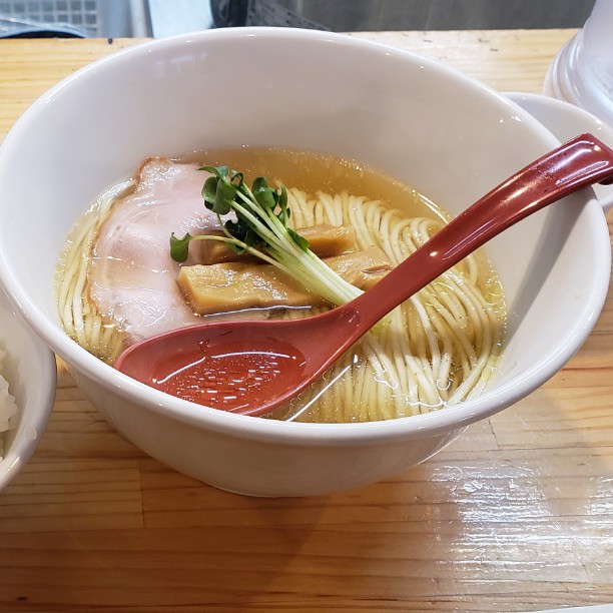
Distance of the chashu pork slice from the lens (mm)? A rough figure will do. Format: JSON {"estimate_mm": 329}
